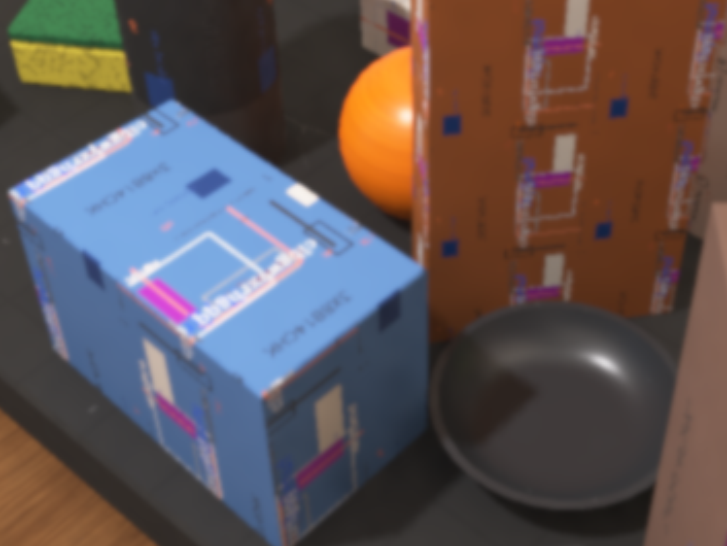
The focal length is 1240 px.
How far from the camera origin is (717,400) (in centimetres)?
25.7

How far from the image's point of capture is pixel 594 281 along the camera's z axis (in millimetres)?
438

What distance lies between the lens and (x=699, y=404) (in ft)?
0.91

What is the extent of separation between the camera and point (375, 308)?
0.36m

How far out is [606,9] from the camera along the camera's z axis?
35.4 centimetres

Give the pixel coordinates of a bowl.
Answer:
(555, 404)

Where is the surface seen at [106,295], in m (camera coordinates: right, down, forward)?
(-0.078, 0.006, 0.386)

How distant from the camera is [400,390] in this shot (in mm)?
395

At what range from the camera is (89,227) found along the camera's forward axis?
15.23 inches

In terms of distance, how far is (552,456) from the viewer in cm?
40.9
